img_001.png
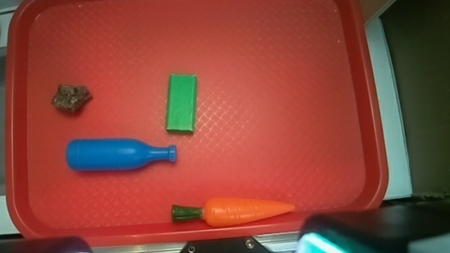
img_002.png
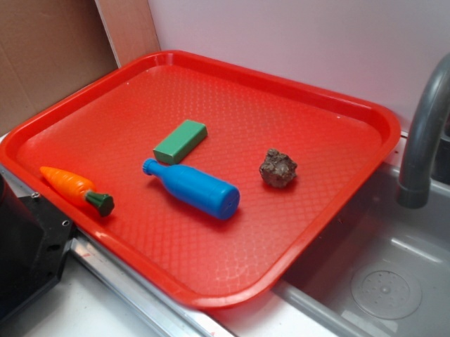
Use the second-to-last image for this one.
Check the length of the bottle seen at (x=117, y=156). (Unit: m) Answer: 0.109
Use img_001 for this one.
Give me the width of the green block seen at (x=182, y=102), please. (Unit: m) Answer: 0.029
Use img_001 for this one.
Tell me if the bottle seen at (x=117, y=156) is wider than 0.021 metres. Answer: yes
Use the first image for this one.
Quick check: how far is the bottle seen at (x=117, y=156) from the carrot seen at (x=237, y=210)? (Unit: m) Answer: 0.128
